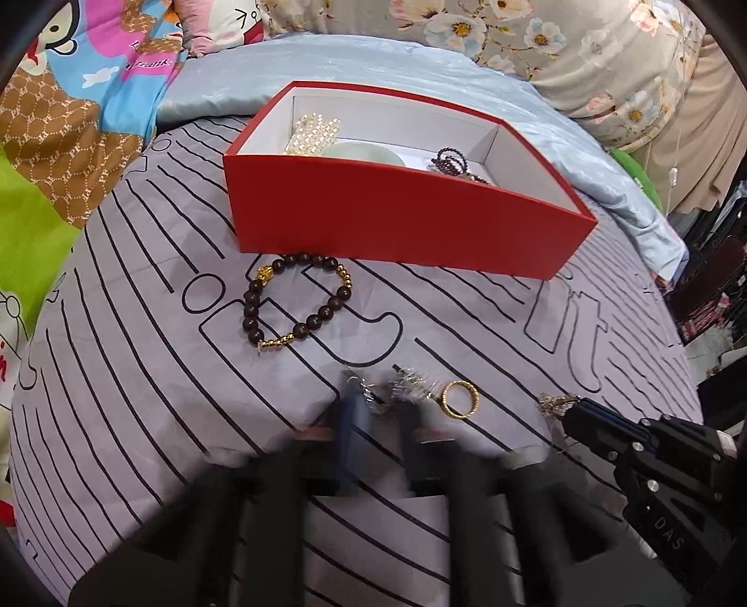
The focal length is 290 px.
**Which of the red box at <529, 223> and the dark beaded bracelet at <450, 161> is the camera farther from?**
the dark beaded bracelet

